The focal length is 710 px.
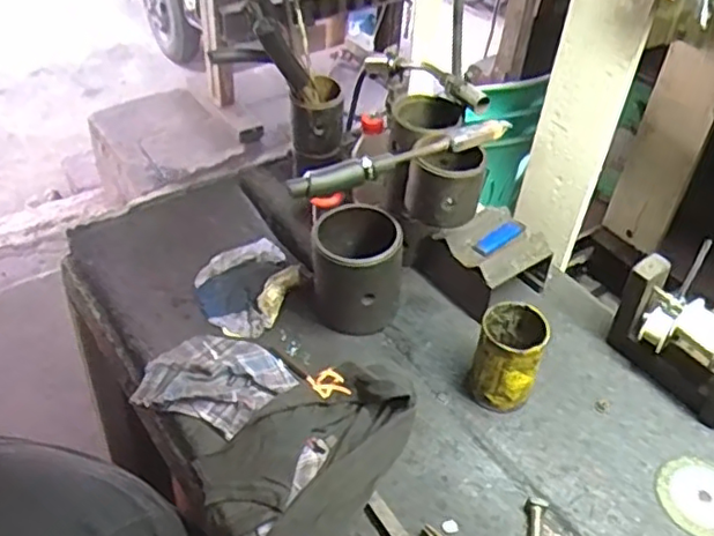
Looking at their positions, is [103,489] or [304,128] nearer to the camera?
[103,489]

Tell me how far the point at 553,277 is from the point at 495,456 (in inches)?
12.33

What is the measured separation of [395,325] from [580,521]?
324 mm

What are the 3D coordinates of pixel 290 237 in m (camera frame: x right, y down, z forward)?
(-0.107, -0.049, 1.137)

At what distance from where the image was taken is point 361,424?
81.0 cm

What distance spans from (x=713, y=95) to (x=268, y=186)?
0.746m

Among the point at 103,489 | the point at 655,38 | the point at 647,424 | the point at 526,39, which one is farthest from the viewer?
the point at 526,39

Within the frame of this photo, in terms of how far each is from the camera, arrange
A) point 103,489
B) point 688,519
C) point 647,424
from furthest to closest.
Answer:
point 647,424
point 688,519
point 103,489

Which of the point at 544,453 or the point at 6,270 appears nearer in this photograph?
the point at 544,453

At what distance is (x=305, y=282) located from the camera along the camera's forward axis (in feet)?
3.088

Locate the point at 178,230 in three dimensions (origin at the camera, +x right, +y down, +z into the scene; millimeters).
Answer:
(-252, -53, 994)

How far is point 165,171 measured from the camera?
286.6cm

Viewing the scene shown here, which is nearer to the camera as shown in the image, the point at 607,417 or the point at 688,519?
the point at 688,519

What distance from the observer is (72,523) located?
0.604 metres

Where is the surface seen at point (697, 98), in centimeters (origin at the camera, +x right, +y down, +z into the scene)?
(57.0, -28.4, 118.2)

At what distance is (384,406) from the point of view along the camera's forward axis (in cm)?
81.6

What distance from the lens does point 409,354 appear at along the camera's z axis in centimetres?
89.3

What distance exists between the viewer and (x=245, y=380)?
2.801 ft

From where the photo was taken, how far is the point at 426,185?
2.672ft

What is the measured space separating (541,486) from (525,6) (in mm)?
1800

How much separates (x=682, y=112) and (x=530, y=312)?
2.027 ft

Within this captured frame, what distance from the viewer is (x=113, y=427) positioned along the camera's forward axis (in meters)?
1.204

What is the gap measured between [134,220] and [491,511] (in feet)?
2.102
